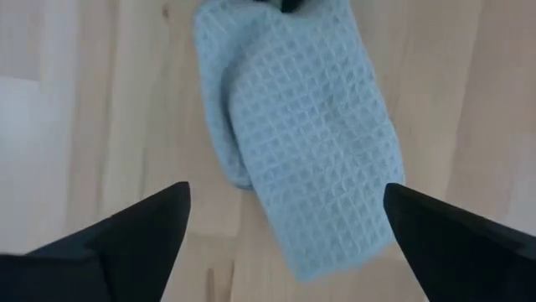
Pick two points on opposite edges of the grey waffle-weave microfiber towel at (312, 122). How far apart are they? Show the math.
Actual size: about 11.3 cm
Opposite edges: (217, 155), (382, 98)
Apparent size = sqrt((382 - 217)^2 + (155 - 98)^2) = 175 px
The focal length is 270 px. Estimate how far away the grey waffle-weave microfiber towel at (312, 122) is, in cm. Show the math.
Depth = focal length * actual size / apparent size = 270 * 11.3 / 175 = 17.4 cm
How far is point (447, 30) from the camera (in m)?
0.182
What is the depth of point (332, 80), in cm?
16.8
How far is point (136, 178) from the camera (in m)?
0.189
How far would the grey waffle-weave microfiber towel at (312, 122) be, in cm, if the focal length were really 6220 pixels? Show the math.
Depth = focal length * actual size / apparent size = 6220 * 11.3 / 175 = 401.6 cm
